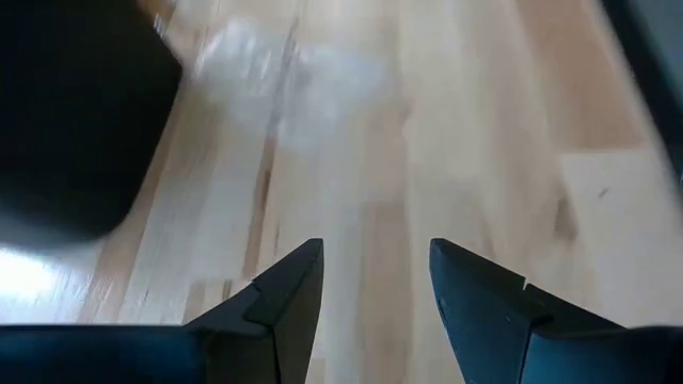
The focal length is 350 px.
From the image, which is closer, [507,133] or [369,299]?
[369,299]

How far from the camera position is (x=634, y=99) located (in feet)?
0.677

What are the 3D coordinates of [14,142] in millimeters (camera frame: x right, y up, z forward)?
(-172, 27, 179)

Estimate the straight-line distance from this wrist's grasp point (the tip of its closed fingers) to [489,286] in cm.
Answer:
4.3

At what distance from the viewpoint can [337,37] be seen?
0.920 ft

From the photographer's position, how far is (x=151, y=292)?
21.1cm

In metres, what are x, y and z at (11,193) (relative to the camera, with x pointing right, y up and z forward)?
(-0.179, 0.001, 0.184)

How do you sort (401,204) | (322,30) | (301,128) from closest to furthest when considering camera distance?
(401,204) < (301,128) < (322,30)

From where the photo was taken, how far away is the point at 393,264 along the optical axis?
191mm

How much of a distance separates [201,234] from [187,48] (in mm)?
190

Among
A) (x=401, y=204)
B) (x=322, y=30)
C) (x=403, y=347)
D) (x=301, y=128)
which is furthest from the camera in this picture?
(x=322, y=30)

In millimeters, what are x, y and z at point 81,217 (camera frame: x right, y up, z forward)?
(-169, -14, 220)

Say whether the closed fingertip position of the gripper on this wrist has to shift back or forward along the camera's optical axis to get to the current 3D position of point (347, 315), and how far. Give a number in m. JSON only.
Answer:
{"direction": "forward", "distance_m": 0.074}

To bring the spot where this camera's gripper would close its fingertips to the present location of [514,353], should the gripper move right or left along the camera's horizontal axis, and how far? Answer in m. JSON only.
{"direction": "right", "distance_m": 0.021}

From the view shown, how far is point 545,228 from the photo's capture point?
0.603ft

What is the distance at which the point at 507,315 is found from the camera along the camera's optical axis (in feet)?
0.206

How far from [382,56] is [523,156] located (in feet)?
0.417

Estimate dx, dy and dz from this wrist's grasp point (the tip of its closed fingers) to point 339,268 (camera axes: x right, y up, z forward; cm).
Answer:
(-1.2, -2.3, 8.6)

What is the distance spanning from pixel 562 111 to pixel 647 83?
0.053 metres

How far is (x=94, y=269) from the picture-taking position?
22.7cm

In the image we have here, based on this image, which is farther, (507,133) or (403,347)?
(507,133)

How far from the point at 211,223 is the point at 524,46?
0.246 metres

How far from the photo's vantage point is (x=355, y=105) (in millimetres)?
246

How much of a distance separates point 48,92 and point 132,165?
0.067 m

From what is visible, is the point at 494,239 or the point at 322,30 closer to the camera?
the point at 494,239

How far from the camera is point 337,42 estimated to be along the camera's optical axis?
278 millimetres

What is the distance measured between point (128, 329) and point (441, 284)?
79mm
